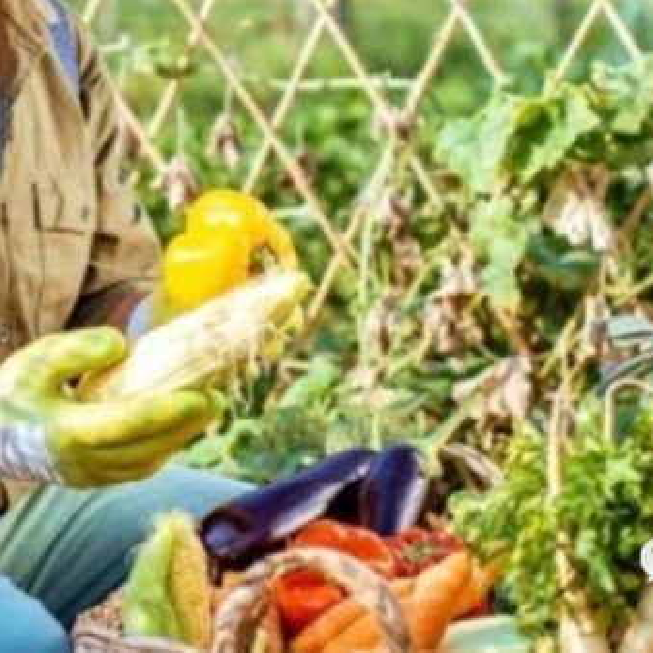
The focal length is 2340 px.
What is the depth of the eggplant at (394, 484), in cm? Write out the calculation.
Edges: (393, 444), (393, 535)
Actual size ≈ 9.7 cm
Size in pixels = 535 - 444 = 91 px
Distance from the camera = focal length * actual size / size in pixels = 2340 * 9.7 / 91 = 249.4 cm
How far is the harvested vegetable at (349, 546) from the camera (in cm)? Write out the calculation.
Edges: (288, 539), (398, 574)
Actual size ≈ 11.4 cm
Size in pixels = sqrt((398 - 288)^2 + (574 - 539)^2) = 115 px
Distance from the camera = focal length * actual size / size in pixels = 2340 * 11.4 / 115 = 232.0 cm
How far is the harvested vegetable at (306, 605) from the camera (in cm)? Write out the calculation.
Edges: (285, 631), (342, 588)
Actual size ≈ 6.7 cm
Size in pixels = sqrt((342 - 285)^2 + (631 - 588)^2) = 71 px
Distance from the camera = focal length * actual size / size in pixels = 2340 * 6.7 / 71 = 220.8 cm
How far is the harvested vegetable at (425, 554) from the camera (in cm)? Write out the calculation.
Edges: (396, 574), (466, 546)
Actual size ≈ 7.5 cm
Size in pixels = sqrt((466 - 396)^2 + (574 - 546)^2) = 75 px
Distance from the camera = focal length * actual size / size in pixels = 2340 * 7.5 / 75 = 234.0 cm
